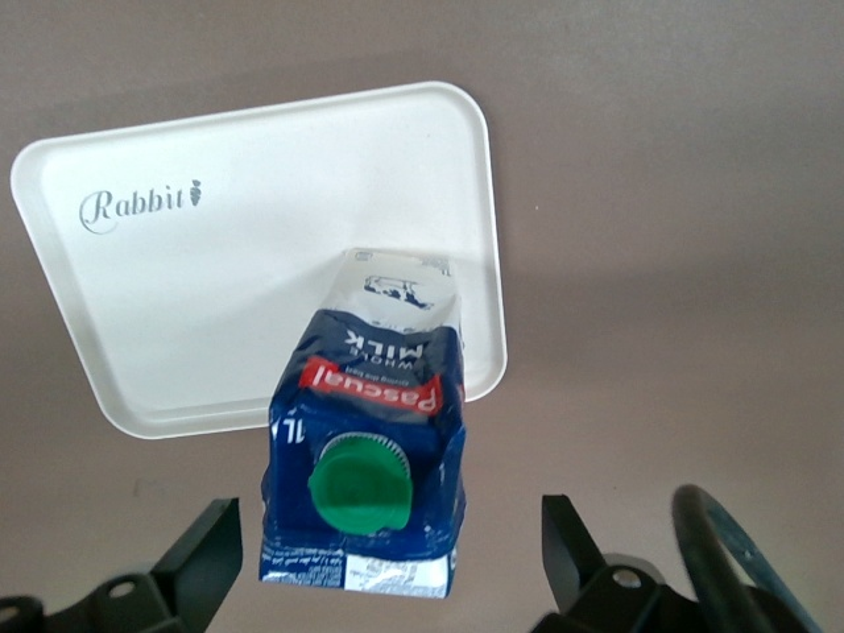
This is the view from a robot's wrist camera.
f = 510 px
EE-frame vertical error the tray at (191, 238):
9.3 cm up
left or right from the gripper to the tray:
left
tool tip to the tray along axis:
19.5 cm
lateral correction for the green cap:
1.0 cm left
